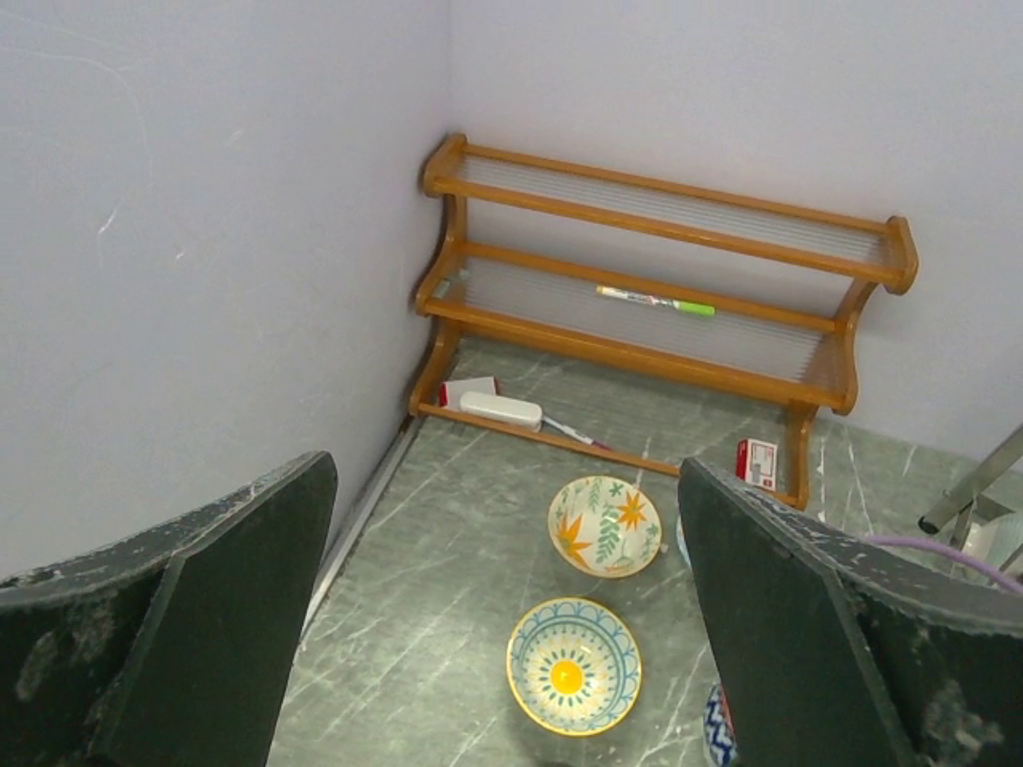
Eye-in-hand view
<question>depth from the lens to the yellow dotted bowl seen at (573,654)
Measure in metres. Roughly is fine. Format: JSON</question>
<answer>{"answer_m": 0.61}</answer>
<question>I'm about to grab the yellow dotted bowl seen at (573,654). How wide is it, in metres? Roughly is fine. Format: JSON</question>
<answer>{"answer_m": 0.12}</answer>
